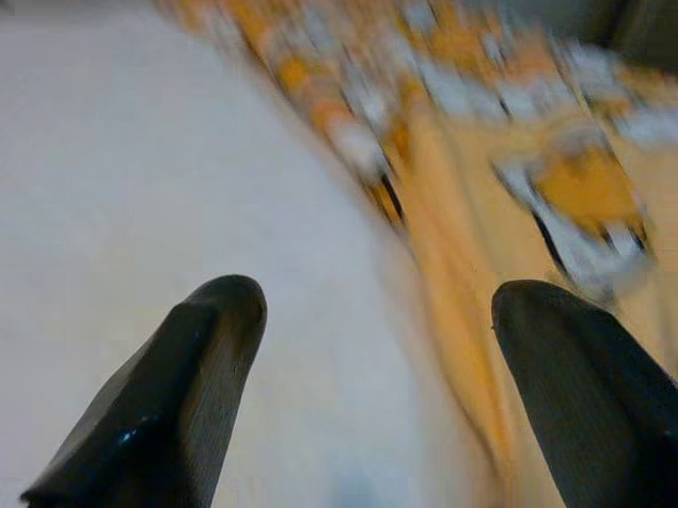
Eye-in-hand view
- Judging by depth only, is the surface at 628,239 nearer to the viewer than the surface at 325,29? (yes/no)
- Yes
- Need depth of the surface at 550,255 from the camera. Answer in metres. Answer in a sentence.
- Its depth is about 0.271 m.
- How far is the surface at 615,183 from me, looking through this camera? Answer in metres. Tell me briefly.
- Roughly 0.352 m.
